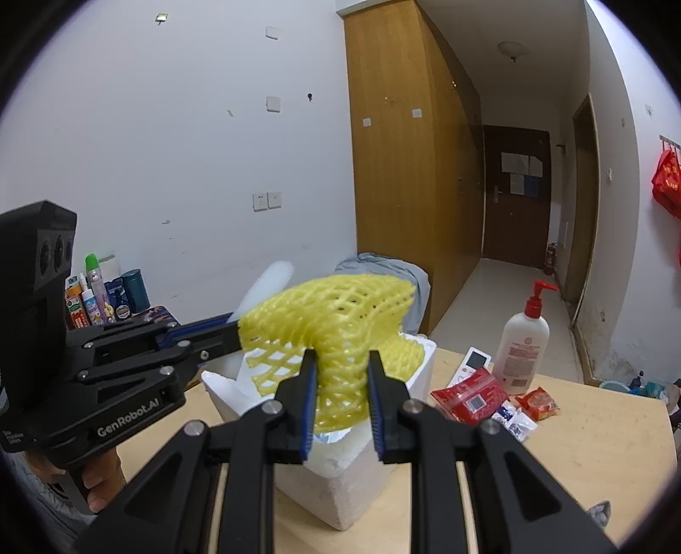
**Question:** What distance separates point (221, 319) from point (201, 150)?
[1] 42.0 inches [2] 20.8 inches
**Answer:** 1

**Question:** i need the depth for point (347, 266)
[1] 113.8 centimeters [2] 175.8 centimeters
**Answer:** 2

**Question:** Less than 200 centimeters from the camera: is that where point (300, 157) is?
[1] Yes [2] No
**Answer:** 1

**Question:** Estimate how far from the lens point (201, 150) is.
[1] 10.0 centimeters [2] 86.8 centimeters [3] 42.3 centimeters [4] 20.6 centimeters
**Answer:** 2

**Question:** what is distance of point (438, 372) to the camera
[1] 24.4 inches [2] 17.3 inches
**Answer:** 2

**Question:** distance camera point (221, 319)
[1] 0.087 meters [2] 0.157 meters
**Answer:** 2

